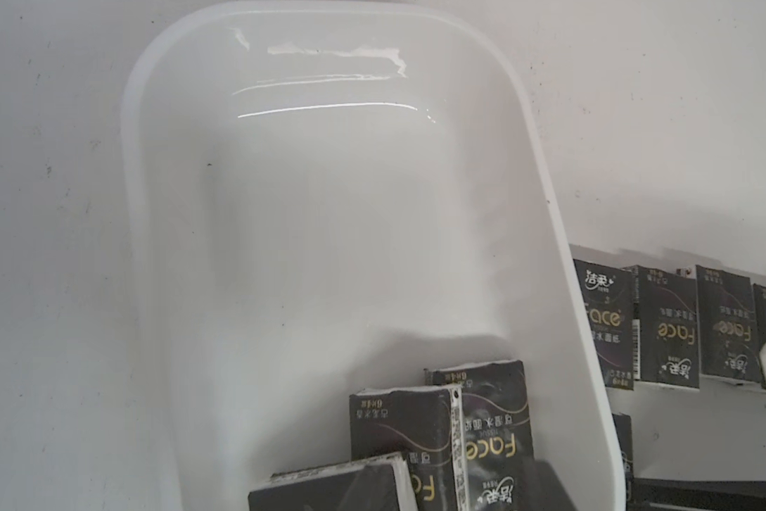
lateral correction for the white storage box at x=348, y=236: left
remaining stroke from the fingertips to the white storage box: 146 mm
